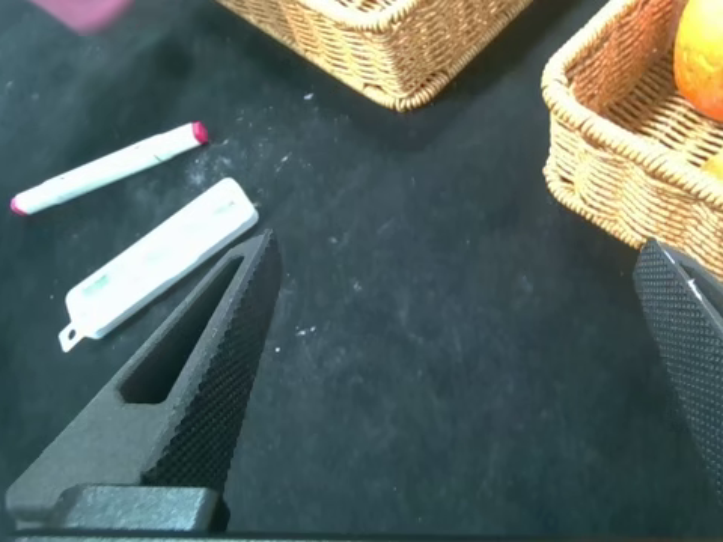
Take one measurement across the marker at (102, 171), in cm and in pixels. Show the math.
Real size ~ 15.4 cm
Opposite edges: (12, 208), (205, 130)
Size in pixels = sqrt((205 - 12)**2 + (208 - 130)**2) = 208 px
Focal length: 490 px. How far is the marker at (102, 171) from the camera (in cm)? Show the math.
Depth = focal length * real size / size in pixels = 490 * 15.4 / 208 = 36.3 cm
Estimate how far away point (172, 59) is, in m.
0.404
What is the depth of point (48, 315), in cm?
31.4
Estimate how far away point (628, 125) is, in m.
0.268
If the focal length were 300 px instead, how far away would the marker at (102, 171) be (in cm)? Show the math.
Depth = focal length * real size / size in pixels = 300 * 15.4 / 208 = 22.2 cm
